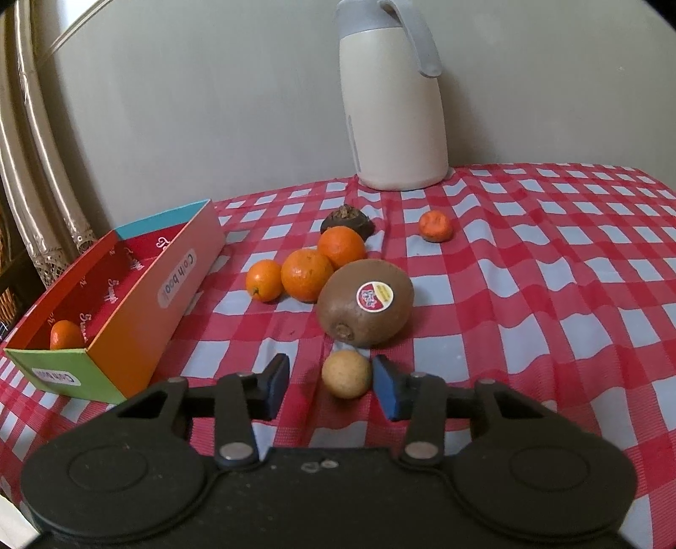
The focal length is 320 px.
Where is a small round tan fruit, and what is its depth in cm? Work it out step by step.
Pixel: (347, 373)
Edge pixels: (346, 350), (346, 399)
Size in the image = 399 - 350 = 49 px
True size: about 2.4 cm
Depth = focal length * true size / size in the image = 320 * 2.4 / 49 = 15.7 cm
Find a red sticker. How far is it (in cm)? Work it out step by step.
Pixel: (366, 302)
Edge pixels: (356, 297), (394, 297)
Size in the image = 394 - 356 = 38 px
True size: about 2.0 cm
Depth = focal length * true size / size in the image = 320 * 2.0 / 38 = 16.8 cm
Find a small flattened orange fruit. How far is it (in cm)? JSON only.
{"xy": [436, 226], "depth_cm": 25.0}
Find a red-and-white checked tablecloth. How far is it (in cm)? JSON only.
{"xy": [549, 296], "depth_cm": 17.1}
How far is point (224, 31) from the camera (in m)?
0.361
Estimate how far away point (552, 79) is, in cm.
32.1
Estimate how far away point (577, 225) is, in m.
0.231
